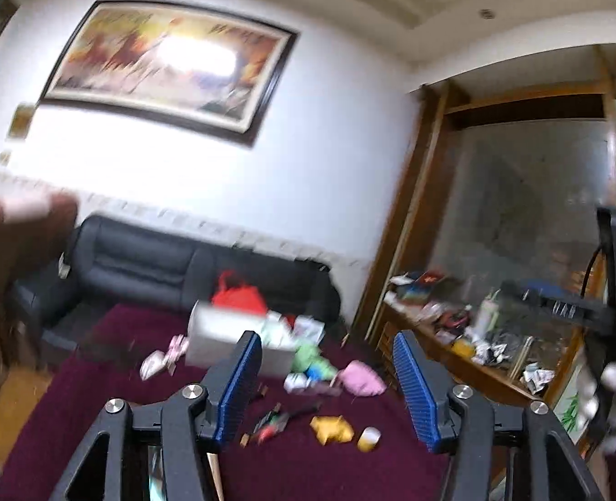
When you look at this picture and think about how far things are from the camera, which would you say is nearer, the dark red cloth at (324, 481) or the red bag at (237, 297)?

The dark red cloth.

Distance to the black sofa at (151, 268) exceeds distance to the pink pouch at (363, 377) by how much?

69cm.

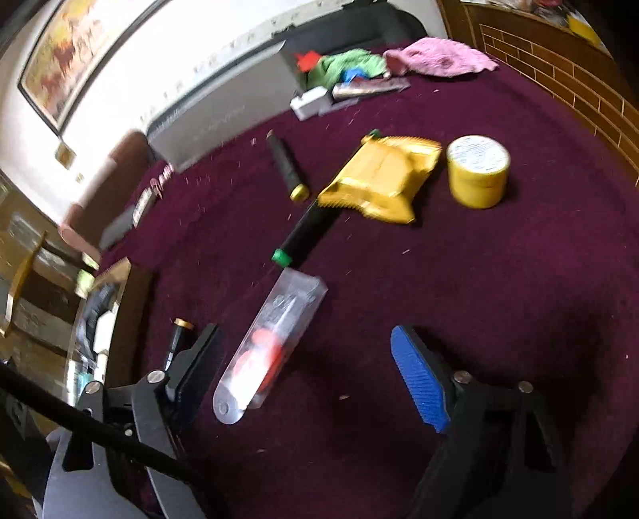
When you look at this picture and think about how far things are from the camera, which would you say is nearer, the spot at (232, 302) or the yellow tub at (477, 172)?

The yellow tub at (477, 172).

Distance to the yellow-capped marker at (288, 168) exceeds distance to the yellow wrapper at (383, 180) by how much?

8cm.

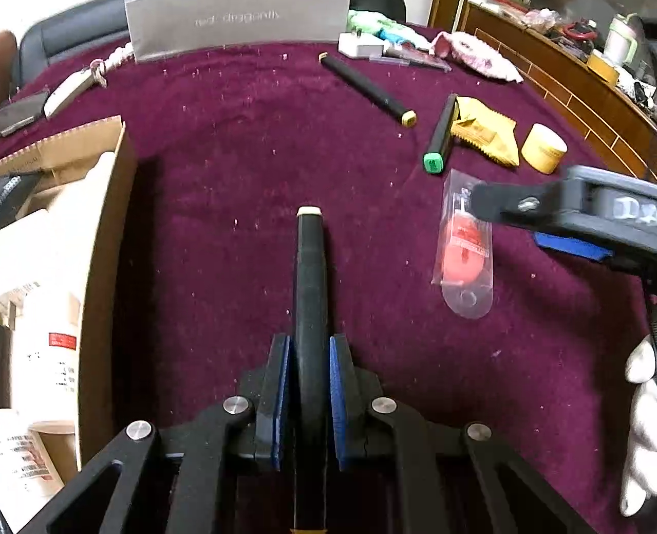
When you look at this picture and think about how far things are from the camera, which would you say is nearer, the spot at (369, 95) or the counter at (212, 186)?

The counter at (212, 186).

Distance to the spot at (524, 113) exceeds distance to the spot at (98, 355) by how much?

22cm.

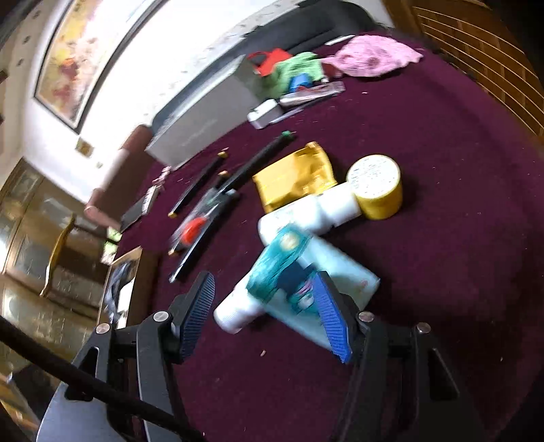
When you look at this picture and think about how far things are from the camera, which would you say is nearer, the yellow jar at (377, 190) or the yellow packet at (296, 177)?

The yellow jar.

Distance to the fallen white bottle at (235, 311) exceeds distance to the pale teal box at (347, 272) by how much?

4cm.

